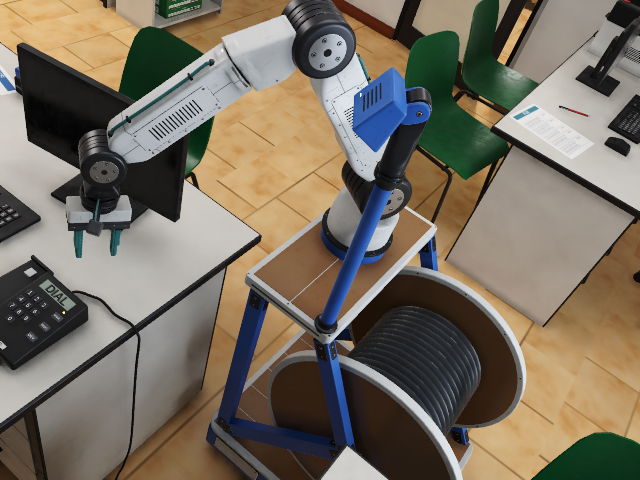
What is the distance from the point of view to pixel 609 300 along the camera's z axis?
9.446 ft

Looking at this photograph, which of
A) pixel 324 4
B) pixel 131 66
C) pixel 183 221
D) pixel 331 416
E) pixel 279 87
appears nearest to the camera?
pixel 324 4

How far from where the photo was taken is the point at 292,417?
1.621 metres

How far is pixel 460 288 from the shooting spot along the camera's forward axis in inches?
62.95

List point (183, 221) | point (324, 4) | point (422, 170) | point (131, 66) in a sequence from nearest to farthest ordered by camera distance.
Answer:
point (324, 4), point (183, 221), point (131, 66), point (422, 170)

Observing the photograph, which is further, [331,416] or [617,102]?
[617,102]

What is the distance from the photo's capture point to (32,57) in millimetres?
1337

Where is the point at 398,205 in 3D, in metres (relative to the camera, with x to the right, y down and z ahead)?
(0.178, -0.078, 1.367)

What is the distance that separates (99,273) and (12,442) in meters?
0.500

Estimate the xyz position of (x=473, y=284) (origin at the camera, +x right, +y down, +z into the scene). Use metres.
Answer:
(0.694, 0.201, 2.727)

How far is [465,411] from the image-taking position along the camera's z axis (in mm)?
1814

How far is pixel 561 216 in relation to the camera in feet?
7.687

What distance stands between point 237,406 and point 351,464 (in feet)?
1.951

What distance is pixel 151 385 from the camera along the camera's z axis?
1.656m

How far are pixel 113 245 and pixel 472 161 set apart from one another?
5.816 ft

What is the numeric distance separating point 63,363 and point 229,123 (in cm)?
207.7

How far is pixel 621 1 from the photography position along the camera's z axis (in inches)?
112.71

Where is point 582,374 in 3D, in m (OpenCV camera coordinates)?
(1.093, 0.560, 2.512)

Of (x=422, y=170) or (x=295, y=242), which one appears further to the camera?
(x=422, y=170)

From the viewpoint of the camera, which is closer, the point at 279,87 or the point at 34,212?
the point at 34,212

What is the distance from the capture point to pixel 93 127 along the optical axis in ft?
4.532

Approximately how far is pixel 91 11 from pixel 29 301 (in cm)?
281.7

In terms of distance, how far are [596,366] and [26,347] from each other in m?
2.250
